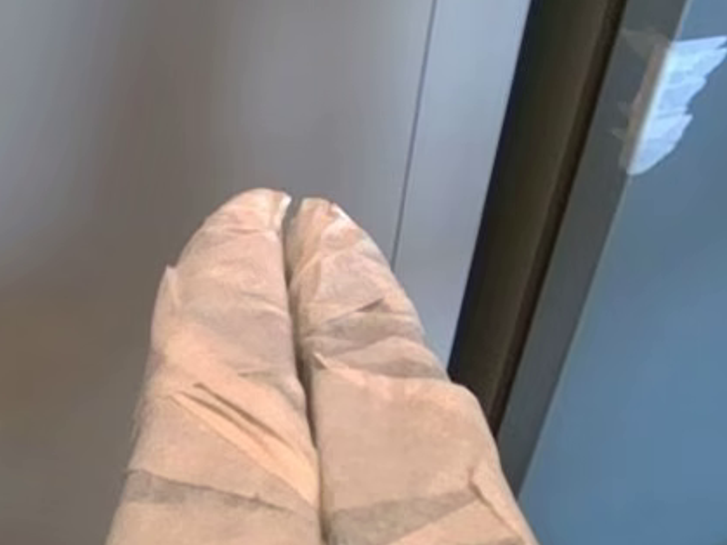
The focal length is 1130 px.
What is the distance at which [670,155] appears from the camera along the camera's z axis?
721 mm

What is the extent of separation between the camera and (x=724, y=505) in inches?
44.98

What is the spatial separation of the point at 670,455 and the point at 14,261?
2.019ft

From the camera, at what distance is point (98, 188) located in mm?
633

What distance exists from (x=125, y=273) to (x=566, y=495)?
46.6 centimetres

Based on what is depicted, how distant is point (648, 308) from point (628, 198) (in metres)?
0.124

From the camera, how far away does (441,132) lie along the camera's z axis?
0.743 meters

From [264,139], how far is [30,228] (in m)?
0.148

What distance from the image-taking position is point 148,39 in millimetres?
586

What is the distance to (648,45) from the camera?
2.212 ft

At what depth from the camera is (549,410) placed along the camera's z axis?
2.854 feet

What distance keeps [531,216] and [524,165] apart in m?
0.036

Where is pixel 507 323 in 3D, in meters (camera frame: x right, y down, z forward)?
(0.105, 0.040, 0.886)

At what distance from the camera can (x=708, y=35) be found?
2.174ft

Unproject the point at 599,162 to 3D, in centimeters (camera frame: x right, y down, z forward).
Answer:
(14.3, -6.8, 73.9)

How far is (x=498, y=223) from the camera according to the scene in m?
0.864

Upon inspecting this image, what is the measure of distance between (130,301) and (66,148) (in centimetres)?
13.4

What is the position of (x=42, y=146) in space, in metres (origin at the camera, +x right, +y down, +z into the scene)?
(-0.175, -0.068, 0.596)
